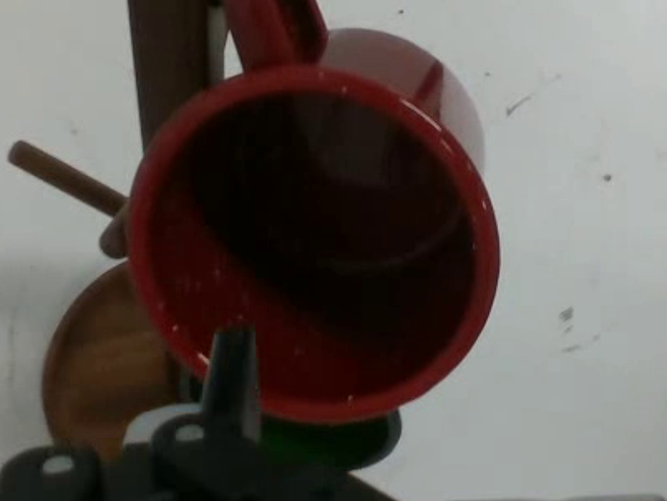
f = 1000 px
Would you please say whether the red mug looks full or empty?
The red mug looks empty.
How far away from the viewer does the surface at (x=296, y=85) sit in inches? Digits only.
9.1
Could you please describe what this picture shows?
A red mug is seen with its open rim toward the camera, in front of a brown wooden stand with a peg and a round base, on a white surface with dark gripper parts at the bottom.
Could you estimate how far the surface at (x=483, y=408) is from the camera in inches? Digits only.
19.4
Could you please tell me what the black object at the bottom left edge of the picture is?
A gripper
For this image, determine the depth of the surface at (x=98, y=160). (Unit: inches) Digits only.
21.1
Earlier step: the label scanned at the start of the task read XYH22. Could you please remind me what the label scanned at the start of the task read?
XYH22
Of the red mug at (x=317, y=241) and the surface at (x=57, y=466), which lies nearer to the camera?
surface at (x=57, y=466)
